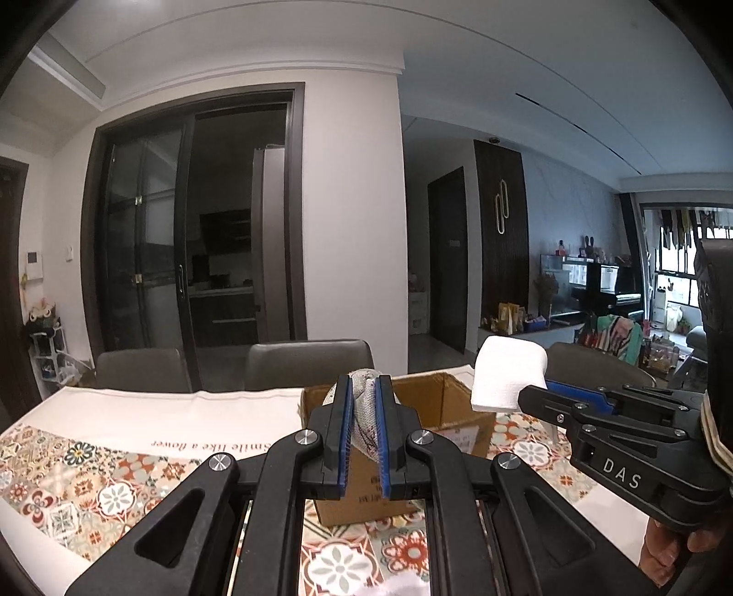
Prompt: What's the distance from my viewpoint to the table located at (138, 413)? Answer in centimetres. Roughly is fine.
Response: 51 cm

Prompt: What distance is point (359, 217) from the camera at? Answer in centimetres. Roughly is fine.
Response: 147 cm

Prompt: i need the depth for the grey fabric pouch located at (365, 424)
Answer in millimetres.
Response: 116 mm

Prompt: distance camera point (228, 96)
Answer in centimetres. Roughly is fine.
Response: 118 cm

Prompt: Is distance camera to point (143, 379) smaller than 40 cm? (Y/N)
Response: N

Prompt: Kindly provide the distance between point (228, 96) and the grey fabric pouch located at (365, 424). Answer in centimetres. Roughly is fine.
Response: 190 cm

